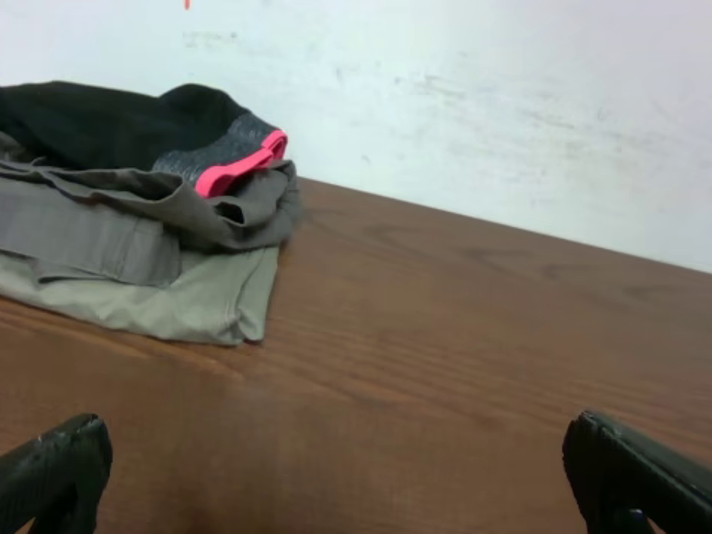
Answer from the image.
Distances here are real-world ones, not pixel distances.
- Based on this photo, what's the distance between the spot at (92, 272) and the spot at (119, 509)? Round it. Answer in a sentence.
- The spot at (92, 272) and the spot at (119, 509) sit about 15 centimeters from each other.
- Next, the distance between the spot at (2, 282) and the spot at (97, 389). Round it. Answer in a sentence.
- The real-world distance between the spot at (2, 282) and the spot at (97, 389) is approximately 10 centimeters.
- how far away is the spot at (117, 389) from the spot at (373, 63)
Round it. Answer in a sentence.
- In the real scene, the spot at (373, 63) and the spot at (117, 389) are separated by 43 centimeters, point to point.
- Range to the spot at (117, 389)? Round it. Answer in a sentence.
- By my estimate, the spot at (117, 389) is 29 centimeters from the camera.
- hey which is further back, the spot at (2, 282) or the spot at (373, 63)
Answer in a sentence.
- Of the two, the spot at (2, 282) and the spot at (373, 63), the farther is the spot at (373, 63).
